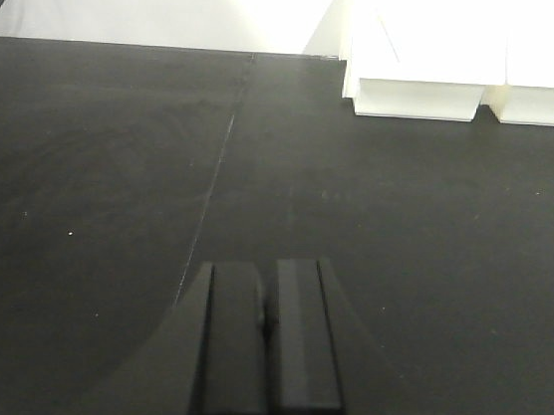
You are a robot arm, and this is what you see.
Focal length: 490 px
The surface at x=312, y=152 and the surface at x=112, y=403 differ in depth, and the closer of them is the surface at x=112, y=403.
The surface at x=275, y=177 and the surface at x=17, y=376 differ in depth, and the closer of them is the surface at x=17, y=376.
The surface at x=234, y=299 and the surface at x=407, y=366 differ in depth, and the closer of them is the surface at x=234, y=299.
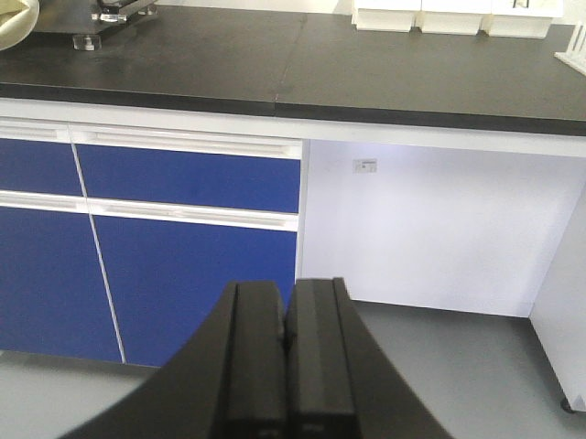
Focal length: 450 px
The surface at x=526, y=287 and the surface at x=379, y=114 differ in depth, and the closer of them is the surface at x=379, y=114.
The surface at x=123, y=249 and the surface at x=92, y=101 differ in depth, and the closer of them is the surface at x=92, y=101.
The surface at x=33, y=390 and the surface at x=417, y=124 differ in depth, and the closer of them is the surface at x=417, y=124.
